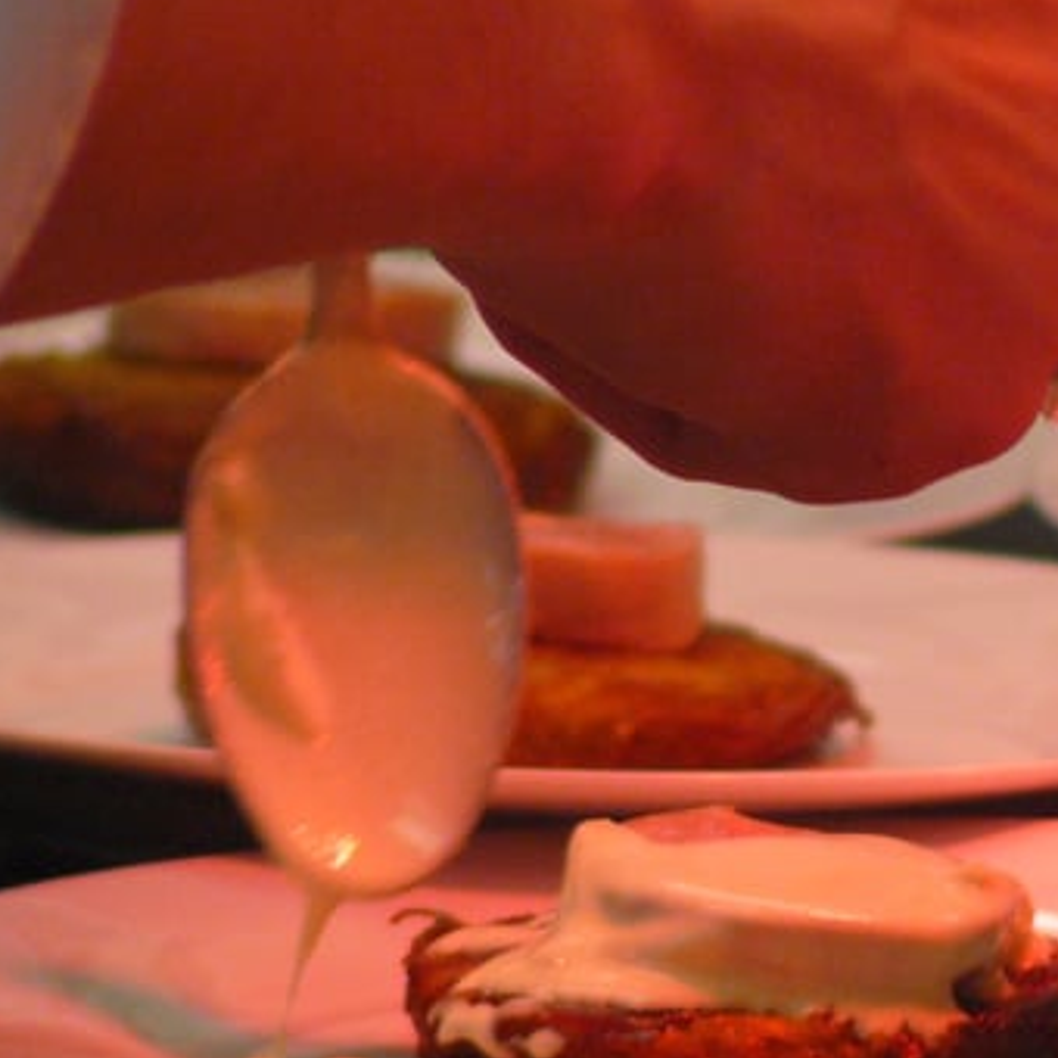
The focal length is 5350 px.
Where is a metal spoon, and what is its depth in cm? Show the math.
Pixel: (353, 602)
Edges: (340, 259), (365, 894)
Apparent size = √((365 - 340)² + (894 - 259)²) = 635 px
Actual size ≈ 9.6 cm
Distance = focal length × actual size / apparent size = 5350 × 9.6 / 635 = 80.9 cm
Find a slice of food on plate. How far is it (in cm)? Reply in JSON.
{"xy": [754, 975], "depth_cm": 78.5}
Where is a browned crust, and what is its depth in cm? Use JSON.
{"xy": [760, 1040], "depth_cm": 77.4}
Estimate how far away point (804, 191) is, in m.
0.711
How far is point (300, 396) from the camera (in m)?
0.816
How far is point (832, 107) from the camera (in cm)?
70.6
